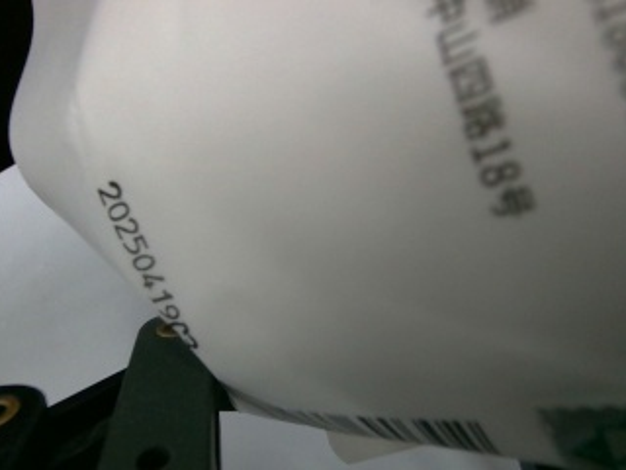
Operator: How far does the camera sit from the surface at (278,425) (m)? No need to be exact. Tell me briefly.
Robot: The scene depth at the surface at (278,425) is 0.14 m.
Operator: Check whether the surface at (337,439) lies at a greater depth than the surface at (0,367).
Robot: No.
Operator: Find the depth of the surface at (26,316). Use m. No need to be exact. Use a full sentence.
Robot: In camera coordinates, the surface at (26,316) has a depth of 0.21 m.
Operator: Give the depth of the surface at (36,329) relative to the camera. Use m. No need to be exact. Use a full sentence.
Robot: From where the picture was taken, the surface at (36,329) is about 0.20 m away.
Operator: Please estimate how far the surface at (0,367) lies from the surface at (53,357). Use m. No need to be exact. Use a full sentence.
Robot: The distance separating the surface at (0,367) and the surface at (53,357) is roughly 0.03 m.
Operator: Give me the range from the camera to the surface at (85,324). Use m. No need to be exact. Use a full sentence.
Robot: The camera sees the surface at (85,324) at a depth of 0.20 m.
